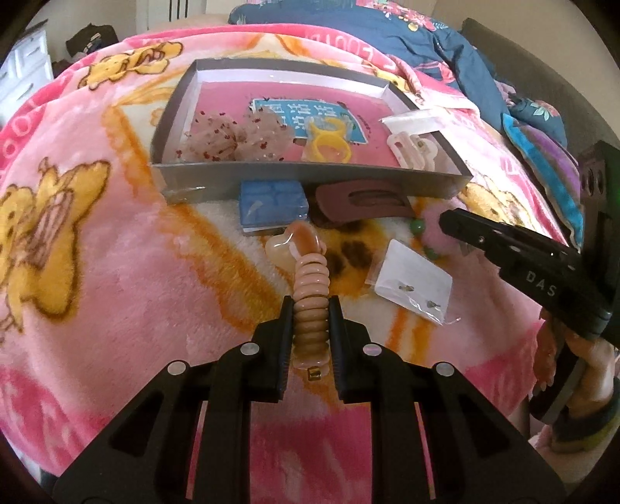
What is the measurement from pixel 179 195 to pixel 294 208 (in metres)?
0.082

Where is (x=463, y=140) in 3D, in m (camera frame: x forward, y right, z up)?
(0.332, 0.275, 0.190)

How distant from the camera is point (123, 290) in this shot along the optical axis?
0.110 metres

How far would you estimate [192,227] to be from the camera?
14.6 centimetres

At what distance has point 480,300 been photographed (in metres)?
0.169

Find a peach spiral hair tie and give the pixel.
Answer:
(311, 295)

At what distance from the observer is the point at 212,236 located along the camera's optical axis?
146mm

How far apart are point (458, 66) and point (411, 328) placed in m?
0.739

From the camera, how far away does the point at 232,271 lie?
137 mm

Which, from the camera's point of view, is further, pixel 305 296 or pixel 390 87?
pixel 390 87

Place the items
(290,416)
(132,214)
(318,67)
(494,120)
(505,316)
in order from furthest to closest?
1. (494,120)
2. (318,67)
3. (505,316)
4. (132,214)
5. (290,416)

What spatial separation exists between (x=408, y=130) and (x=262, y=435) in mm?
323

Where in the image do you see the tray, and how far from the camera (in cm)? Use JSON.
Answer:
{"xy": [310, 178], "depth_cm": 16.1}

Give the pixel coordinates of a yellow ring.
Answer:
(329,141)

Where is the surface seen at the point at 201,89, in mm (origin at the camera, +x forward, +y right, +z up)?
(237, -141, 205)

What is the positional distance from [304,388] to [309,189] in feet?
0.424

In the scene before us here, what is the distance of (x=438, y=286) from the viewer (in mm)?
153

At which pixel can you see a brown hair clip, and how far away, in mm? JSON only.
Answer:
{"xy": [362, 202], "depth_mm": 168}

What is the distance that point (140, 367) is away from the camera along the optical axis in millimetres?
92

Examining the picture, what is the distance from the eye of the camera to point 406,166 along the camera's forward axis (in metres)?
0.226

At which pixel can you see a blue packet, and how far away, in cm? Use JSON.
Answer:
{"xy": [272, 208], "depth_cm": 14.4}

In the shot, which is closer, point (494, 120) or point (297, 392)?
point (297, 392)
